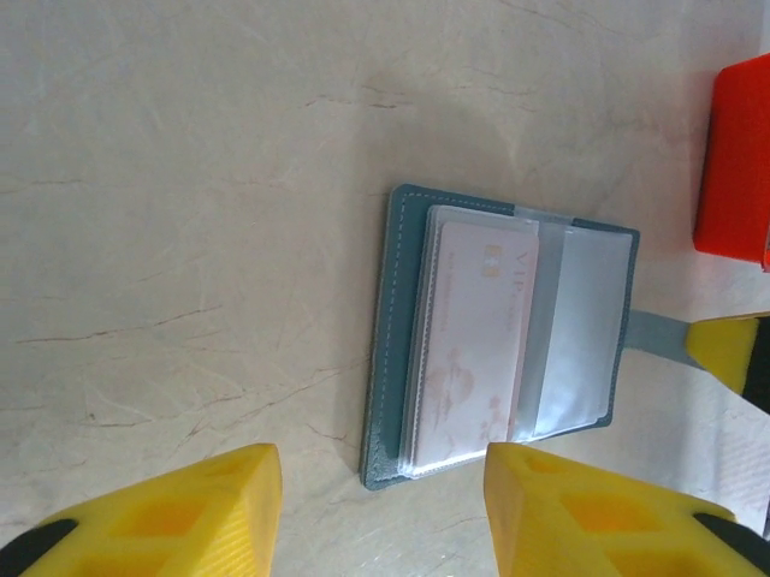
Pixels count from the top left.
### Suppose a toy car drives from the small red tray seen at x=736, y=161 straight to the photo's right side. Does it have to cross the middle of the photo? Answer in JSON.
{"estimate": "no"}

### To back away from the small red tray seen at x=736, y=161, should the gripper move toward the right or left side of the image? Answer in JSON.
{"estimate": "left"}

